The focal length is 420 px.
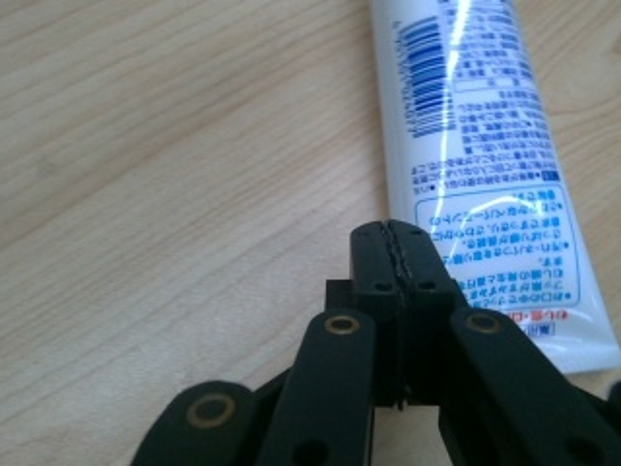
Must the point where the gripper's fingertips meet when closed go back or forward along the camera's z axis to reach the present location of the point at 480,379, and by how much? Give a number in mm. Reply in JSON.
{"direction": "back", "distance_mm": 53}

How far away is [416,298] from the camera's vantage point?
0.241 feet

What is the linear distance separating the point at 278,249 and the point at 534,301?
2.81 inches

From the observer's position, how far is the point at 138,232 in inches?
4.91

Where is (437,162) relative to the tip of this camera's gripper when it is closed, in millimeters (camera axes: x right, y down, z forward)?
(16, -26, 0)

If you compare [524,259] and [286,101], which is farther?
[286,101]

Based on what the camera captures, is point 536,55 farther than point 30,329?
Yes

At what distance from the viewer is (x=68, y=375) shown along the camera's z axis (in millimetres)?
113

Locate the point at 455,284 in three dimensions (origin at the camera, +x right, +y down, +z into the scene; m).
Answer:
(0.027, 0.009, 0.076)

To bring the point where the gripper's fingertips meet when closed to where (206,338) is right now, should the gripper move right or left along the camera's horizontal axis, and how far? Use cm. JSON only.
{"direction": "left", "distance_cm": 4.6}

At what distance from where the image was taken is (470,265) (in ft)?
0.354

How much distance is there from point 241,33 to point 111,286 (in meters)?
0.093

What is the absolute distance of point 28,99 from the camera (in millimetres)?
138

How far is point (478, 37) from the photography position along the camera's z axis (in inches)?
4.50

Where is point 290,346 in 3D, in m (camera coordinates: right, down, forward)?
(-0.005, 0.031, 0.115)

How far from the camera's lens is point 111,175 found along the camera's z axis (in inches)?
5.13

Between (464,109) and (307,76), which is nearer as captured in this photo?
(464,109)

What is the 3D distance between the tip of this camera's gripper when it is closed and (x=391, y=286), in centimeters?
3.5

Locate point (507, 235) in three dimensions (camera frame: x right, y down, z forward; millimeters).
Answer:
(52, 1, 106)

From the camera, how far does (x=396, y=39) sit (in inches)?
4.81

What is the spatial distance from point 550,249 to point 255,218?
0.082m

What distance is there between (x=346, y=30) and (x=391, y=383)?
12.2 cm

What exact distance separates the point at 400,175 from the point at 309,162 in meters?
0.030

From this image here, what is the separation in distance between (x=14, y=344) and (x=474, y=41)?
0.149 meters

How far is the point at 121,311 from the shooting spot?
0.387ft
